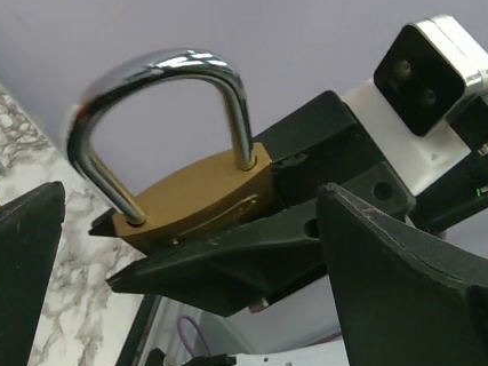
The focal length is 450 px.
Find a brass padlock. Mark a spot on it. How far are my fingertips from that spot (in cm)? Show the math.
Where the fingertips would meet: at (188, 194), depth ~ 14.9 cm
Brass padlock: at (221, 190), depth ~ 14.9 cm
Ahead = object depth - fingertip depth = 14.9 - 14.9 = 0.0 cm
Right of the fingertips ~ 1.1 cm
Down from the fingertips ~ -0.1 cm
Straight-line distance = sqrt(ahead**2 + right**2 + down**2) = sqrt(0.0**2 + 1.1**2 + (-0.1)**2) = 1.1 cm
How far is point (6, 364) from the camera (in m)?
0.11
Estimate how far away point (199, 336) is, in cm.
75.8
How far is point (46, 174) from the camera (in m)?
0.67
